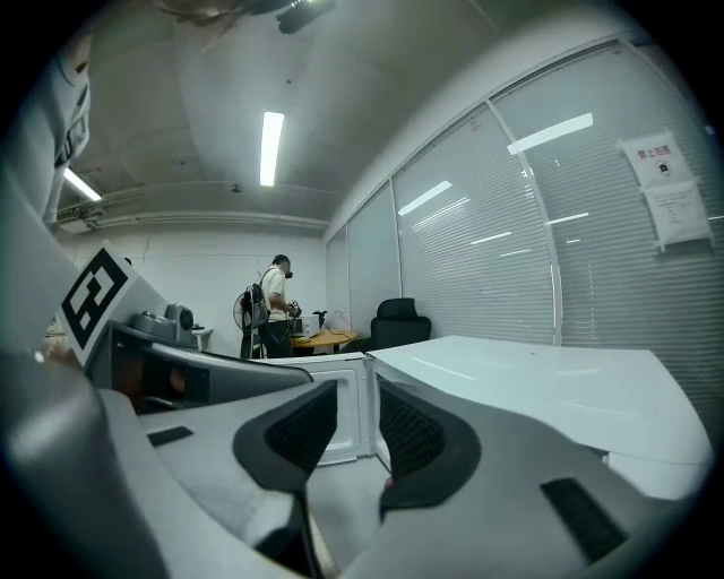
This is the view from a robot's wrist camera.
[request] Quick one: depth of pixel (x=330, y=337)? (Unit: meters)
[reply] Estimated at 1.889 m.
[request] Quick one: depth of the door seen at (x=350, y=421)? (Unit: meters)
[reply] Estimated at 0.297 m.
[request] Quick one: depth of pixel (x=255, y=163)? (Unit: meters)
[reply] Estimated at 1.923 m.
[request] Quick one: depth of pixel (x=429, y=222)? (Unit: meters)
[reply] Estimated at 1.128 m.
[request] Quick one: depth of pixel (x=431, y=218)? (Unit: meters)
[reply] Estimated at 1.108 m.
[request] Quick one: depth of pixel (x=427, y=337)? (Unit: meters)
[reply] Estimated at 1.091 m.
